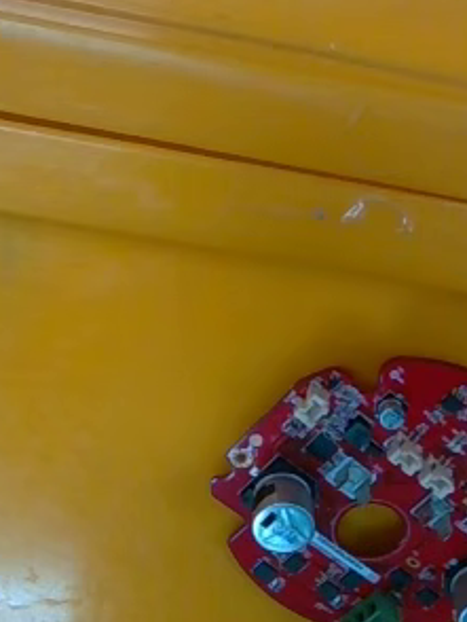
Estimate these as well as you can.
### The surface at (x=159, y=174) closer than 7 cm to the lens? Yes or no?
no

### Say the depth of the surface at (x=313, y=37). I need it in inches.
7.8 in

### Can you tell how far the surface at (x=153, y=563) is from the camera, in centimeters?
23.6 cm

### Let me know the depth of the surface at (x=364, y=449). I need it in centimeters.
21.7 cm

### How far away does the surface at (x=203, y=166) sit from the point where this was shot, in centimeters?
14.1 cm

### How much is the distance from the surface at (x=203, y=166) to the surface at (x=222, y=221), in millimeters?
10 mm

